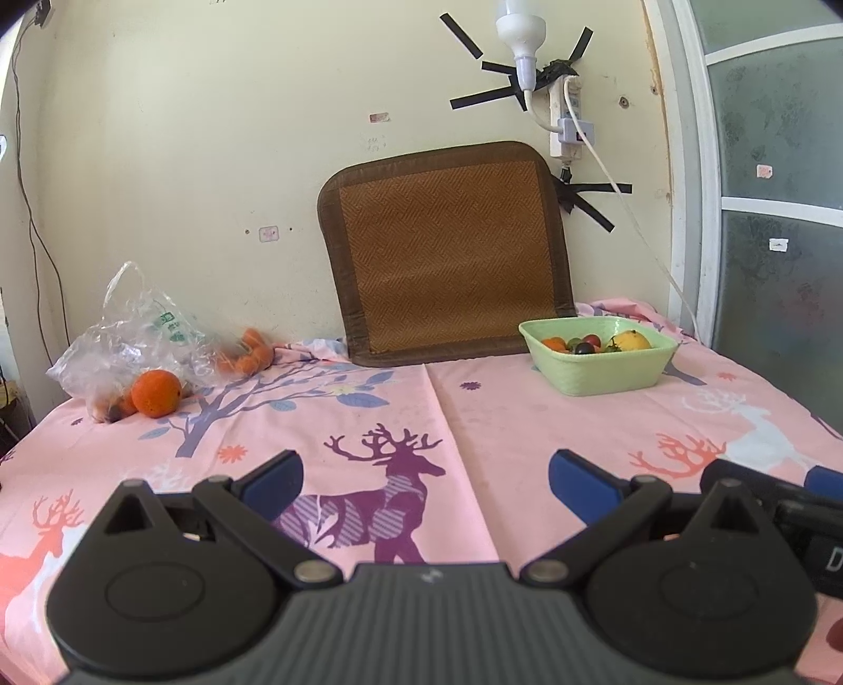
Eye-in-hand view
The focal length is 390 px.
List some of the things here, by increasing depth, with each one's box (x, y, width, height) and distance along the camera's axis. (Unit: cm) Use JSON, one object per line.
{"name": "green plastic basket", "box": [519, 316, 160, 80], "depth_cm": 40.8}
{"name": "yellow fruit", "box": [610, 330, 42, 21], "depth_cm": 41.8}
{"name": "orange fruit", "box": [131, 369, 50, 49], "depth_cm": 42.0}
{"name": "orange fruit", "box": [117, 390, 21, 28], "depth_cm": 43.0}
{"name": "orange fruit", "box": [542, 337, 26, 16], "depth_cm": 49.1}
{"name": "clear plastic bag", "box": [47, 262, 204, 160], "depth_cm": 49.8}
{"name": "white power strip", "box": [548, 77, 46, 89], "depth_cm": 55.1}
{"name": "orange fruit", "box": [214, 351, 21, 23], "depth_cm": 57.1}
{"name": "orange fruit", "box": [235, 355, 24, 22], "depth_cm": 57.3}
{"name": "orange fruit", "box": [251, 345, 24, 26], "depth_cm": 61.1}
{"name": "orange fruit", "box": [242, 328, 24, 23], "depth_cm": 61.3}
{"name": "brown woven mat", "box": [318, 142, 257, 224], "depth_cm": 62.0}

